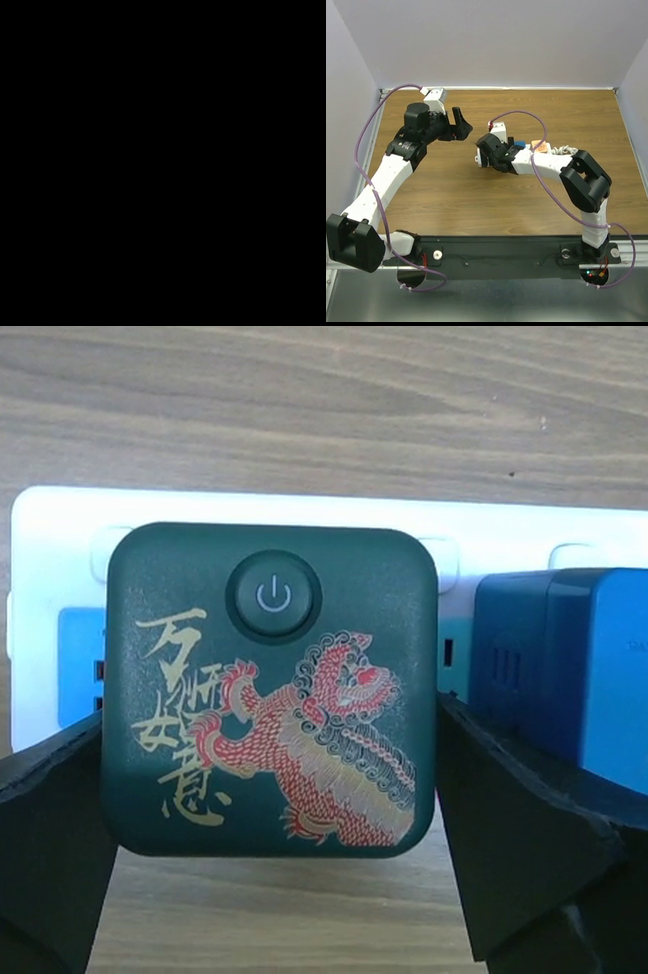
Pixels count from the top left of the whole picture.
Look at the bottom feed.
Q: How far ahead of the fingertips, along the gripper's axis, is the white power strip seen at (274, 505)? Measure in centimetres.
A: Approx. 6 cm.
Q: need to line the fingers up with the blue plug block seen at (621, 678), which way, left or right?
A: Right.
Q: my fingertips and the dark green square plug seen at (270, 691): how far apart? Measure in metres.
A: Approx. 0.06 m.
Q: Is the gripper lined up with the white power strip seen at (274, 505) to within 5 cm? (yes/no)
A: Yes.
